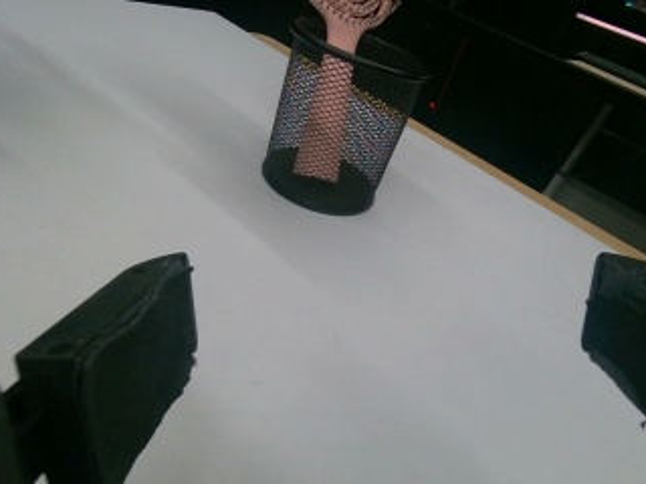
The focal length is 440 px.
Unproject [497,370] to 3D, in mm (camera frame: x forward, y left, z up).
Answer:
(217, -89, -65)

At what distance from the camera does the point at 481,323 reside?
0.24 metres

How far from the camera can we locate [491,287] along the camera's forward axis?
277 mm

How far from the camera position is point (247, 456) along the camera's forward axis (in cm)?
14.9

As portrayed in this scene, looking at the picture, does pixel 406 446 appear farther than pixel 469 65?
No

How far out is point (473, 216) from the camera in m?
0.35

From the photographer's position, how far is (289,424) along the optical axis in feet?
0.53

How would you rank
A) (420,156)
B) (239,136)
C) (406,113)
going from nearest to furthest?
(406,113), (239,136), (420,156)

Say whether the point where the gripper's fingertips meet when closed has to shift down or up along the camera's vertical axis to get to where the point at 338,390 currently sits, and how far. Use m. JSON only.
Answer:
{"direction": "down", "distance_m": 0.053}

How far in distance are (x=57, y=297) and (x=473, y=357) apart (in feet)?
0.62

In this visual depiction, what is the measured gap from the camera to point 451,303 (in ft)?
0.82

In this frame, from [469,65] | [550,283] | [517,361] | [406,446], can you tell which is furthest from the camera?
[469,65]

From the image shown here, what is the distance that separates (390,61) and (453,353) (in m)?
0.19

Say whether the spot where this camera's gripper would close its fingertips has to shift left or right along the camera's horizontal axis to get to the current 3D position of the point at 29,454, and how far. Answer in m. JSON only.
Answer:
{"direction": "left", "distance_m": 0.052}

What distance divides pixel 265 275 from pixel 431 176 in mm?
226

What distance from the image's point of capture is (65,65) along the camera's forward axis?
348mm

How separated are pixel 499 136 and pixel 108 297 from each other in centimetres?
183.1

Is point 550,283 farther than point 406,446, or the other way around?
point 550,283

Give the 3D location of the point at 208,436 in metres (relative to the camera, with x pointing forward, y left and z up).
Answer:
(0.151, 0.039, -0.067)

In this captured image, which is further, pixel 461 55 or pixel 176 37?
pixel 461 55

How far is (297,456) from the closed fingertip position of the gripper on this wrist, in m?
0.08

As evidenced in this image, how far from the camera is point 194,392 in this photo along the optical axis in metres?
0.16

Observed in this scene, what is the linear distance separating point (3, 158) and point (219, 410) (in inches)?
7.20

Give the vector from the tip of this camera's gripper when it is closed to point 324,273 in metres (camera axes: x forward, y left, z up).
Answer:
(0.128, 0.015, -0.009)

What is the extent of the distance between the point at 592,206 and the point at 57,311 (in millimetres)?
1736

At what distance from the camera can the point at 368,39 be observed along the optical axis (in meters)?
0.30

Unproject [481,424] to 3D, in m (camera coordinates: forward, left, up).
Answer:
(0.186, -0.069, -0.080)
